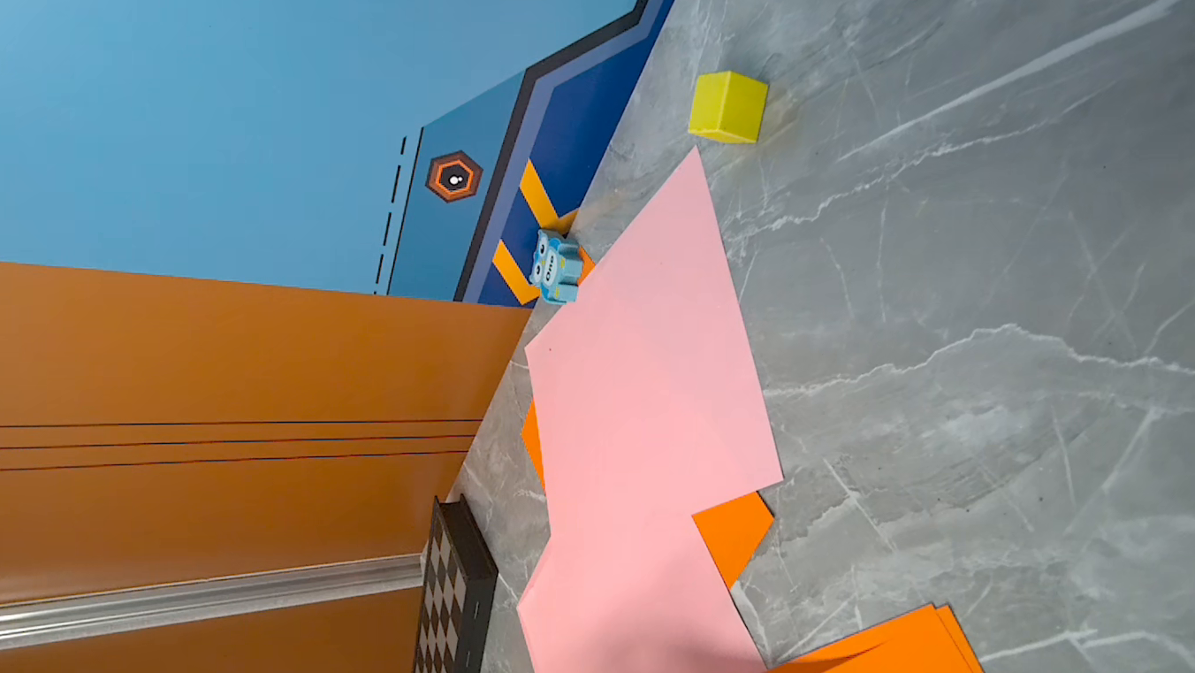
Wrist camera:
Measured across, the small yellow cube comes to 0.04 m.
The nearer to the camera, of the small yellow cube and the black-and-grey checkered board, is the small yellow cube.
